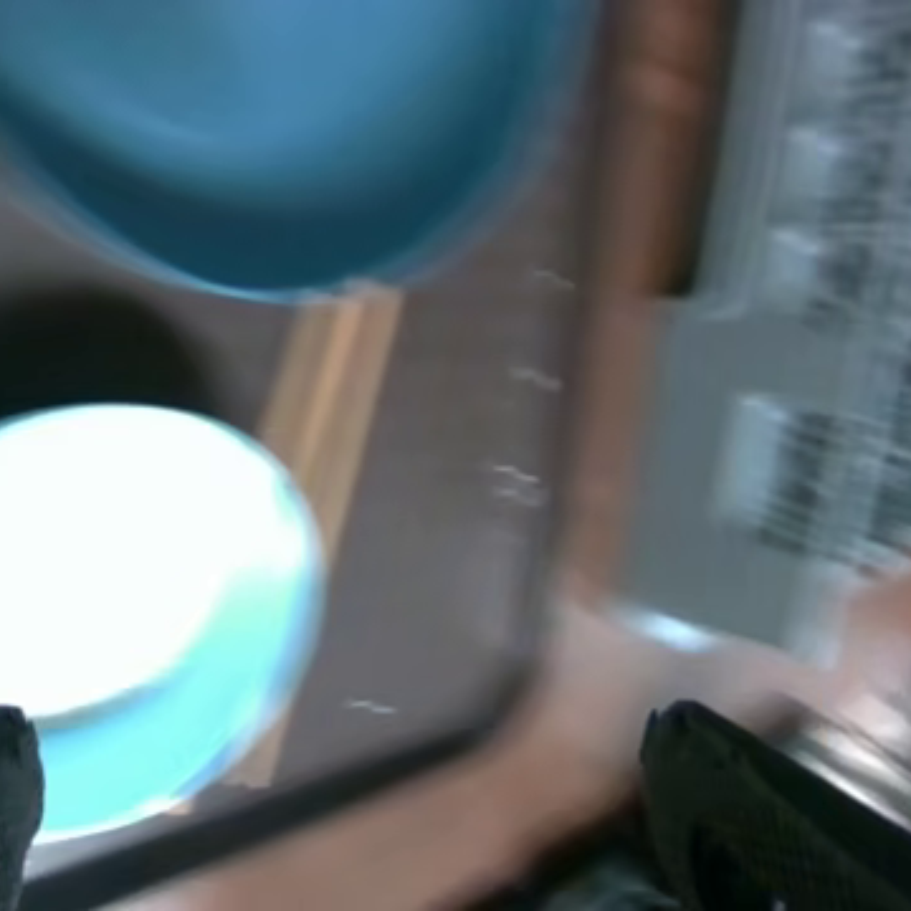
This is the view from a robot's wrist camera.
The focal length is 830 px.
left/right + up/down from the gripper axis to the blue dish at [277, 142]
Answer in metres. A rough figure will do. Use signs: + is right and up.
[-0.02, 0.05]
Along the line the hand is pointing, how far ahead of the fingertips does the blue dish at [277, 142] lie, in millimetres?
199
